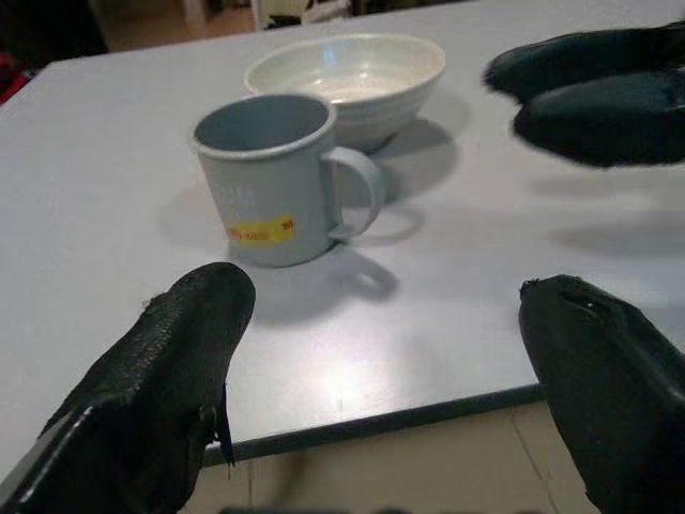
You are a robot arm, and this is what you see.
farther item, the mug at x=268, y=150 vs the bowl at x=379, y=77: bowl
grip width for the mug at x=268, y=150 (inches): 3.1
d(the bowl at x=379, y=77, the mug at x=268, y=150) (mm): 216
